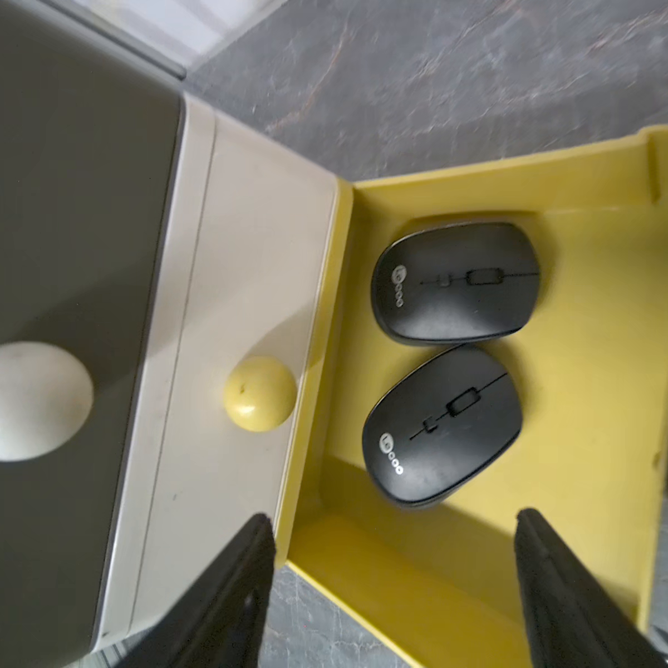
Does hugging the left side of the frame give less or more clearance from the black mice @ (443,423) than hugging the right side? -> more
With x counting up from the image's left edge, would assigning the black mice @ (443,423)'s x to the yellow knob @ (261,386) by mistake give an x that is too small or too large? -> too large
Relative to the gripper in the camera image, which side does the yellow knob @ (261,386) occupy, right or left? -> left
